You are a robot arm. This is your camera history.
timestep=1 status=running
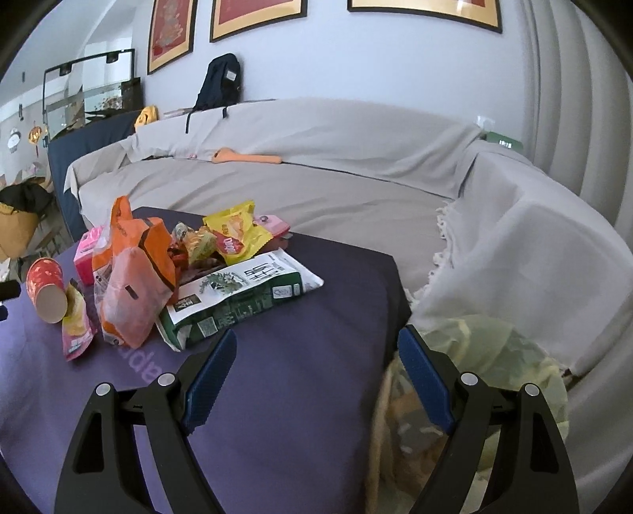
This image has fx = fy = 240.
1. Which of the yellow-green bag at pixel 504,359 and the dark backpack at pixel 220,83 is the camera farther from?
dark backpack
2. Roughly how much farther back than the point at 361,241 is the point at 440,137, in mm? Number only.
222
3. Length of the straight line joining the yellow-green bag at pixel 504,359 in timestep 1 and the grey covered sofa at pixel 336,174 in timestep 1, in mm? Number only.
706
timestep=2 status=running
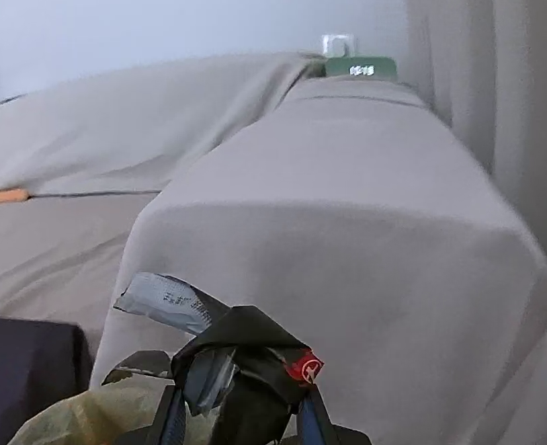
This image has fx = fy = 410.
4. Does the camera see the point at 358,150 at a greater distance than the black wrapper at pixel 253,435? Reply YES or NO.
YES.
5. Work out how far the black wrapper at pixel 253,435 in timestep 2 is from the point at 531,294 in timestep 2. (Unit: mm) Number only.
215
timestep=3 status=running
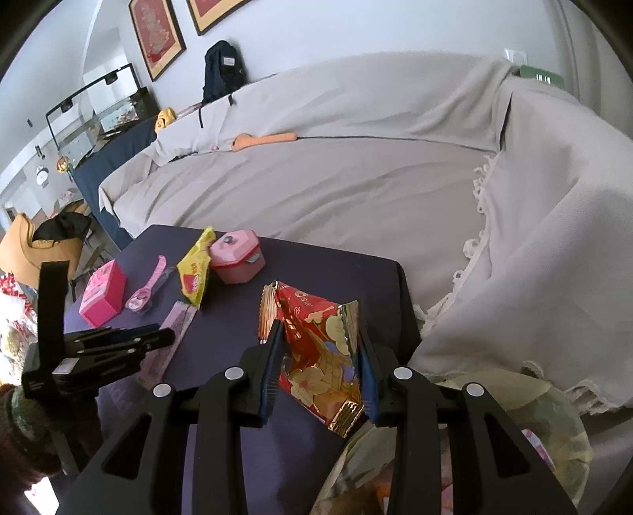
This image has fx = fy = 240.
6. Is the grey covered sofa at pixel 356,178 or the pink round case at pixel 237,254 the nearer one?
pink round case
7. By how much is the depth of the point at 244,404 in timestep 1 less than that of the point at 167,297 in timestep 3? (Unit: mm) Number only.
134
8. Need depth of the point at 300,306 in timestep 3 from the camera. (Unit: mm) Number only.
118
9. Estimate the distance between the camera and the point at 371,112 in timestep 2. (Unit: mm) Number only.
502
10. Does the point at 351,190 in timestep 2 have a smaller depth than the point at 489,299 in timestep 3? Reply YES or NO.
NO.
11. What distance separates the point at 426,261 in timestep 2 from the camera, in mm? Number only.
244
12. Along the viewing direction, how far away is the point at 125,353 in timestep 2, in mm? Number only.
308
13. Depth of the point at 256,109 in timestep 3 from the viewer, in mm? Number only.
868
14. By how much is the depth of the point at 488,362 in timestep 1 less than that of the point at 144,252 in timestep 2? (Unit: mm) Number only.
80
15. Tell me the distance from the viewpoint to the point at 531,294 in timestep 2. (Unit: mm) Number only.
228
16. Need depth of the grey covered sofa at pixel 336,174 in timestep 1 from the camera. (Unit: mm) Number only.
763
